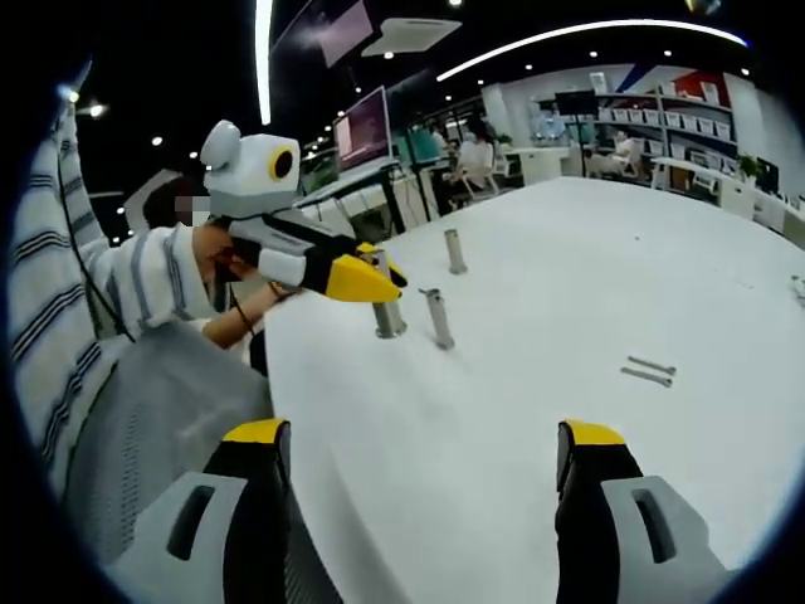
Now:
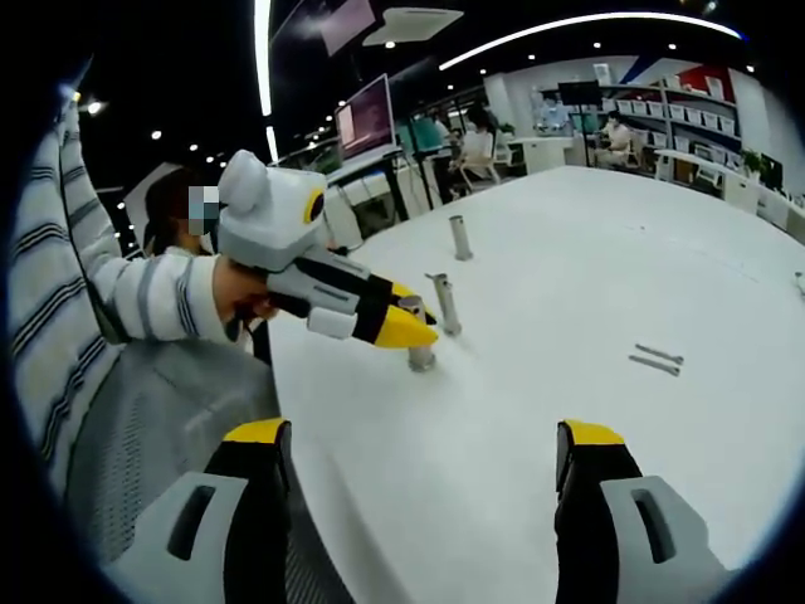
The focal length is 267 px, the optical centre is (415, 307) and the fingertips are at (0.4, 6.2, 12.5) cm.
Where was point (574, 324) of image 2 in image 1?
[566, 336]
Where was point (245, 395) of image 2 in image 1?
[241, 404]
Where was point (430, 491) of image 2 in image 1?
[425, 495]
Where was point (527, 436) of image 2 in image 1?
[521, 443]
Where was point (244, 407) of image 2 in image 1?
[240, 414]
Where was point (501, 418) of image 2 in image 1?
[494, 427]
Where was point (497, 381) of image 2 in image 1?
[490, 392]
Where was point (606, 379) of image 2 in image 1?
[599, 390]
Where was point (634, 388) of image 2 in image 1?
[627, 399]
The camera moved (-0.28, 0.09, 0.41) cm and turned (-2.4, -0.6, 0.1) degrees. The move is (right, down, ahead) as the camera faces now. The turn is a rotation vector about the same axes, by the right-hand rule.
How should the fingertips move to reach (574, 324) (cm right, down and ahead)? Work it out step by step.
Same point in image 1: (566, 336)
Lens distortion: too large to triangulate
Depth by eye: about 22.1 cm
Right of the camera: about 15.0 cm
Down from the camera: about 1.6 cm
From the fingertips = (right, down, depth) - fingertips = (15.0, 1.6, 22.1) - (0.4, 6.2, 12.5) = (14.6, -4.6, 9.6) cm
Between the fingers? no
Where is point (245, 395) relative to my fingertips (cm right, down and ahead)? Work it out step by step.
Same point in image 1: (241, 404)
Lens distortion: too large to triangulate
Depth by eye: about 23.2 cm
Right of the camera: about -18.1 cm
Down from the camera: about 9.5 cm
From the fingertips = (right, down, depth) - fingertips = (-18.1, 9.5, 23.2) - (0.4, 6.2, 12.5) = (-18.5, 3.3, 10.7) cm
Between the fingers? no
